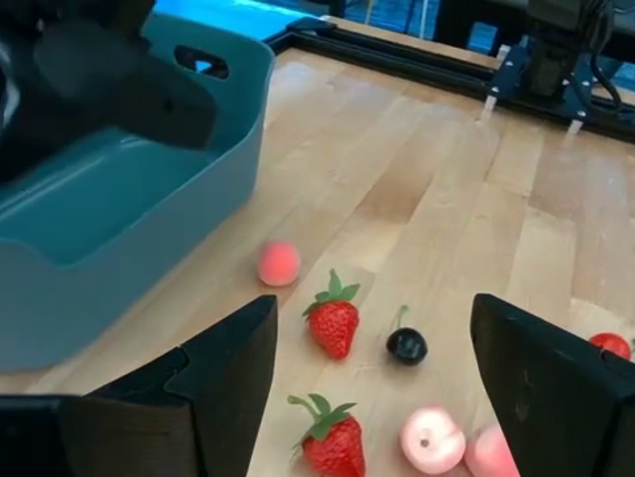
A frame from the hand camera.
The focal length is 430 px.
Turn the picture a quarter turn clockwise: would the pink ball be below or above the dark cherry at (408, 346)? Above.
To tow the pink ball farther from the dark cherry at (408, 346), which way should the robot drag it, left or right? Left.
